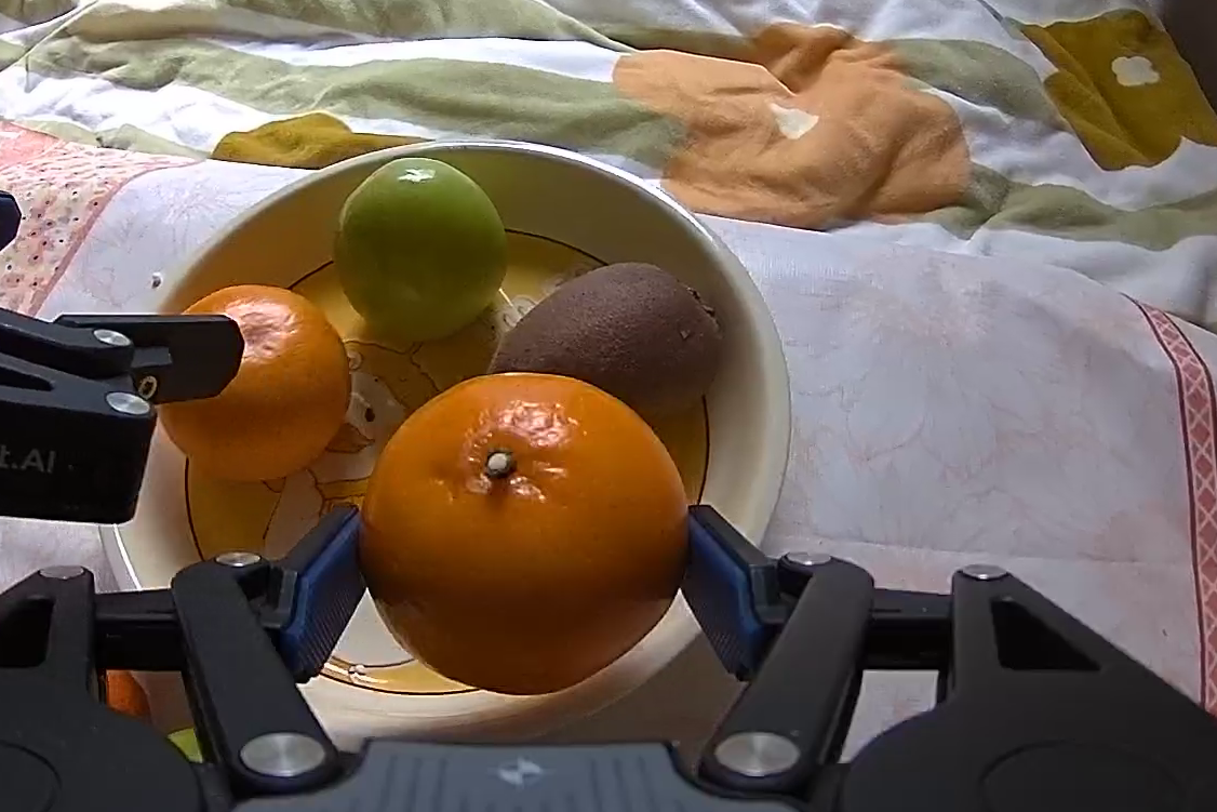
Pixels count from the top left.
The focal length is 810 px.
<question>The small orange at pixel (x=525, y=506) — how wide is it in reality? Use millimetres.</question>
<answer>51 mm.</answer>
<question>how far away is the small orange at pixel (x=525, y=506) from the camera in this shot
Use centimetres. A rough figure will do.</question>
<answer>12 cm.</answer>
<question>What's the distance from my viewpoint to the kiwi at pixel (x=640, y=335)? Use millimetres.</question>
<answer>214 mm.</answer>
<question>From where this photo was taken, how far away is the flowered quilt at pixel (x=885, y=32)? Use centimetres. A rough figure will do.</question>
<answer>61 cm.</answer>
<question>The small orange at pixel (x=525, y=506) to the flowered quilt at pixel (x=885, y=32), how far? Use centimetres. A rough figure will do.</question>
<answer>65 cm.</answer>
